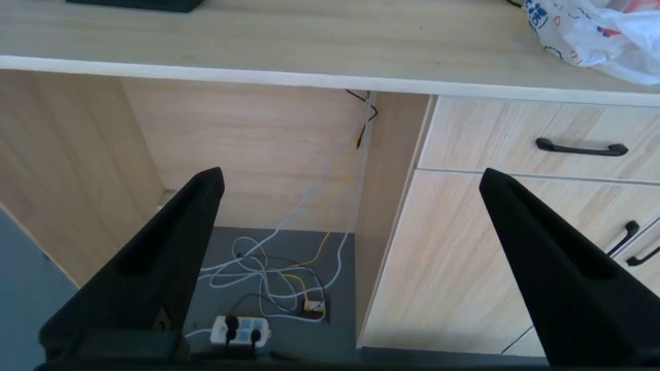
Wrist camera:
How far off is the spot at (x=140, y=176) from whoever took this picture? Roughly 108.1 cm.
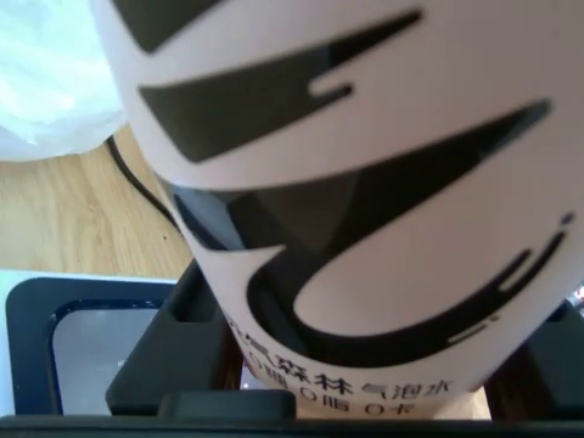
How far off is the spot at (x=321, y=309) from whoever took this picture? Roughly 5.7 cm.
